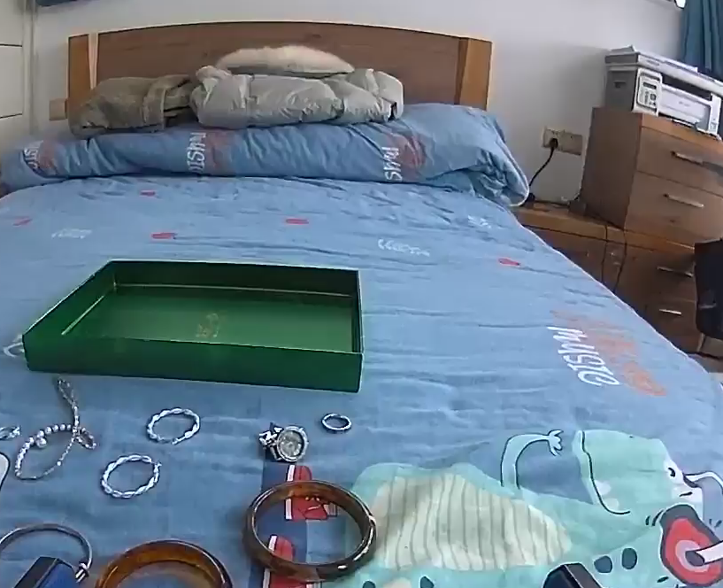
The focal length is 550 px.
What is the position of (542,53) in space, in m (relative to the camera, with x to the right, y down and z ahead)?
(0.709, -0.967, 1.921)

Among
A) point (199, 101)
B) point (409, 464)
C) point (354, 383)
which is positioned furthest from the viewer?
point (199, 101)

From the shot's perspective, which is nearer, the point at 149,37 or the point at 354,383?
the point at 354,383

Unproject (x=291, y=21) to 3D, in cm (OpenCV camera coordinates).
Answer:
(-22.7, -101.0, 181.6)

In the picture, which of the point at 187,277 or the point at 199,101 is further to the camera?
the point at 199,101

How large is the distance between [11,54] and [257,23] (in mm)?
967

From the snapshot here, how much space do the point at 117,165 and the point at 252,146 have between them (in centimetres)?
39.8

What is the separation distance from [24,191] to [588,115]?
2014 mm

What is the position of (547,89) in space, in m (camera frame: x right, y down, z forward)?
(0.732, -0.829, 1.973)

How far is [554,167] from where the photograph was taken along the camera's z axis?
208.7 centimetres

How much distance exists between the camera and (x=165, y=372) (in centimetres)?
42.5

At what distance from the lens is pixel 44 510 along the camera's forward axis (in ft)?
0.922

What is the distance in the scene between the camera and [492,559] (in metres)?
0.284

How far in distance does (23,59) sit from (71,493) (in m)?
2.177

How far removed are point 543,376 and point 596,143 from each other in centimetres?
180.5

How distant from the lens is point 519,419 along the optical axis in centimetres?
42.4

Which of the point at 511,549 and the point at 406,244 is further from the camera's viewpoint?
the point at 406,244

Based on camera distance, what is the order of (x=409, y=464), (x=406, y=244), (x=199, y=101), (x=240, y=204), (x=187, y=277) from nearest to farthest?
(x=409, y=464) < (x=187, y=277) < (x=406, y=244) < (x=240, y=204) < (x=199, y=101)

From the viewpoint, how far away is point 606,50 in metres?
1.911

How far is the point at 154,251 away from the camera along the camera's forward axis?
0.767 m

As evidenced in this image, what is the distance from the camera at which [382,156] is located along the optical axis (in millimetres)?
1521

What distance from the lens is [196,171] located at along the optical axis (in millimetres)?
1466

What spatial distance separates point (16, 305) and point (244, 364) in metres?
0.342
